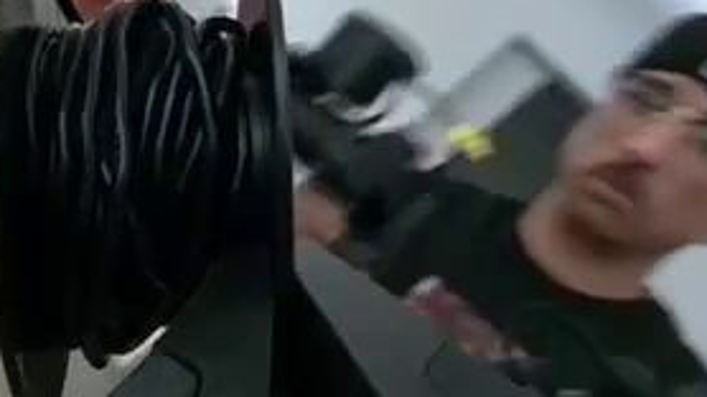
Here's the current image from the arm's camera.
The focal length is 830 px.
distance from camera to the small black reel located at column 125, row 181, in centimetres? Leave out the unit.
10
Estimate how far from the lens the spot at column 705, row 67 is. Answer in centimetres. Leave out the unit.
74
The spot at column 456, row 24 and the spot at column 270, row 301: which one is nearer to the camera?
spot at column 270, row 301
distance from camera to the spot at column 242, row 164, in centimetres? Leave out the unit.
10
